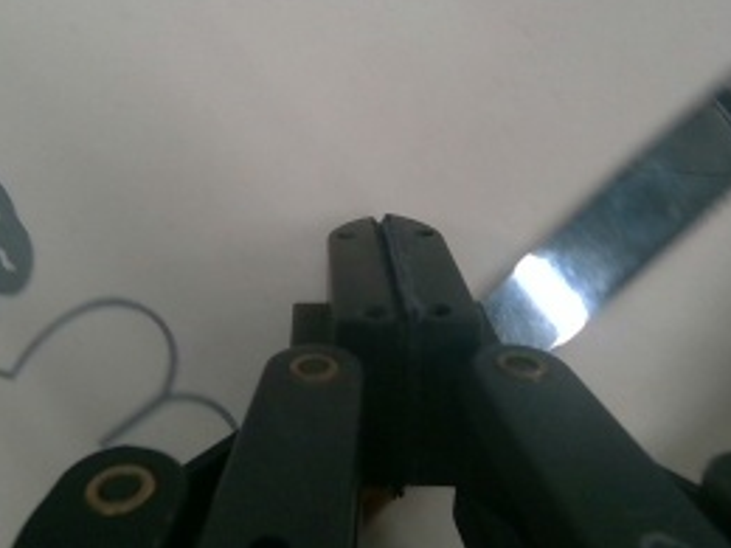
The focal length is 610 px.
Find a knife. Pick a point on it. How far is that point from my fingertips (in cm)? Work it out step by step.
Where the fingertips would meet: at (370, 268), depth ≈ 11.2 cm
Knife: at (695, 133), depth ≈ 11.2 cm
Forward = object depth - fingertip depth = 11.2 - 11.2 = 0.0 cm
Right of the fingertips ≈ 6.0 cm
Down from the fingertips ≈ -2.5 cm
Straight-line distance = √(forward² + right² + down²) = √(0.0² + 6.0² + (-2.5)²) = 6.5 cm
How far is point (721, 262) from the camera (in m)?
0.108
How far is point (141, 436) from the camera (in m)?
0.117
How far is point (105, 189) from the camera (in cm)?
12.5
